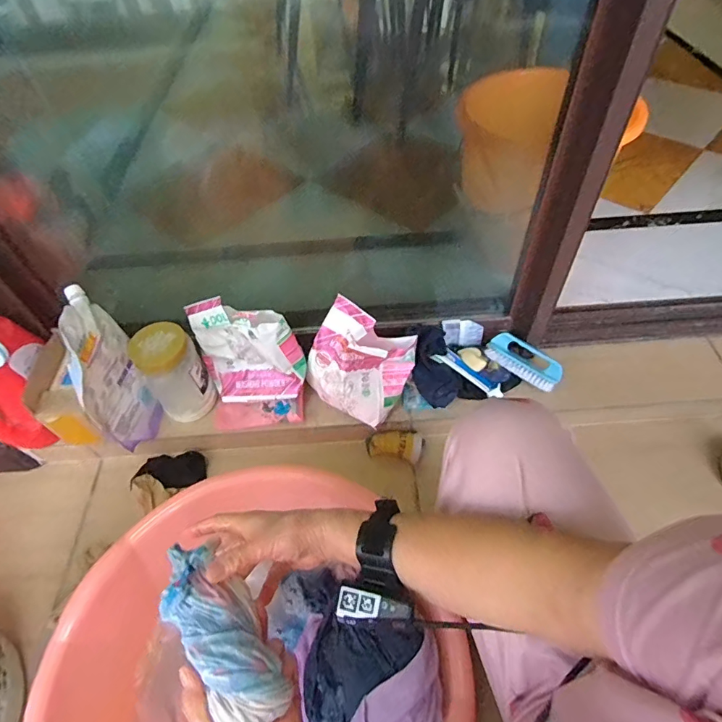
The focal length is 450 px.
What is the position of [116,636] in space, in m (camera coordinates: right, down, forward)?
(-0.317, 0.358, 0.590)

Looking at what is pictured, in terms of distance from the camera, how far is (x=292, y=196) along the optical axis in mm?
1286

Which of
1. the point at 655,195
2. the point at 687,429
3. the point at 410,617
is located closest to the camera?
the point at 410,617

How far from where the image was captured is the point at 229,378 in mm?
853

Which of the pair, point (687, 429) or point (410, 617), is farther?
point (687, 429)

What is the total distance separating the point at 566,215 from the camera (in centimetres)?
67.1

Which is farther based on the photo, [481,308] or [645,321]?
[645,321]

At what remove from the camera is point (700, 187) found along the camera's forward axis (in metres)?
1.188

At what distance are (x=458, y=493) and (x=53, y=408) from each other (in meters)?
0.693

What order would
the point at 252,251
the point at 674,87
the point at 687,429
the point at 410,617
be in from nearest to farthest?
the point at 410,617, the point at 687,429, the point at 252,251, the point at 674,87

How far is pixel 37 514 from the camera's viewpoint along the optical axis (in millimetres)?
864

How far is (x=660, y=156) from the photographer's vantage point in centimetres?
126.7

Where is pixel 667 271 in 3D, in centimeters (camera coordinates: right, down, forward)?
(66.6, -19.5, 98.5)

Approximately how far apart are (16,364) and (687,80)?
2.160 meters

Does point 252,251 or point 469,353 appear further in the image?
point 252,251

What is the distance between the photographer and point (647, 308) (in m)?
0.939

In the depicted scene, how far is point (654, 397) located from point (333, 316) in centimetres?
62.5

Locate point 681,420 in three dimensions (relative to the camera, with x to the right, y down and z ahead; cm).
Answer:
(60.8, 11.2, 85.8)

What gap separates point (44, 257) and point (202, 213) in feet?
1.593

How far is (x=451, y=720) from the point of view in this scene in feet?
1.551

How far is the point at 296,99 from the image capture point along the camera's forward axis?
5.049ft

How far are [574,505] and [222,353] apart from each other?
628mm

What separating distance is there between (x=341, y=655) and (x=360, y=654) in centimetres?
2.6
